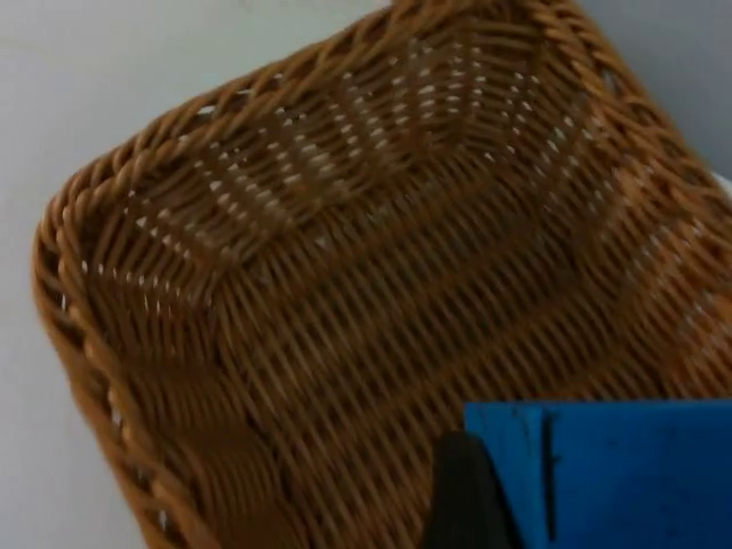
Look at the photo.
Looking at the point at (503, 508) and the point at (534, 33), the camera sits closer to the point at (503, 508).
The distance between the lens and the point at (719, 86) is 296 millimetres.
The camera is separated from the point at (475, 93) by 256 millimetres.
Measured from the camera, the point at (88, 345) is 187 millimetres away.
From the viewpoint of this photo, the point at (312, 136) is 234 millimetres away.
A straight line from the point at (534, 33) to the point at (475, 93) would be 29 millimetres long.
